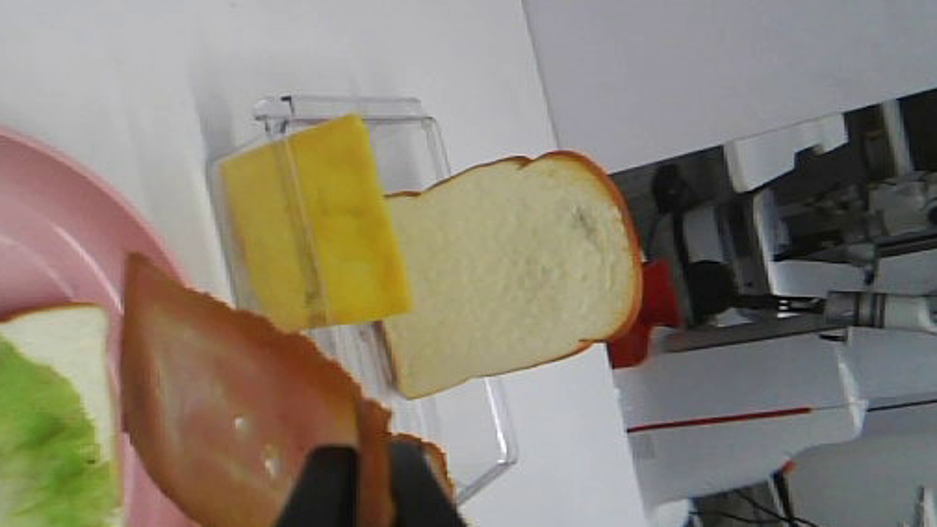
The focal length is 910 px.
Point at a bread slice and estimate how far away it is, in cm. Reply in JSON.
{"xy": [520, 245], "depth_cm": 44.0}
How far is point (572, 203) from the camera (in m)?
0.429
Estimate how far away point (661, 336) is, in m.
2.020
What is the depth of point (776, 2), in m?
0.640
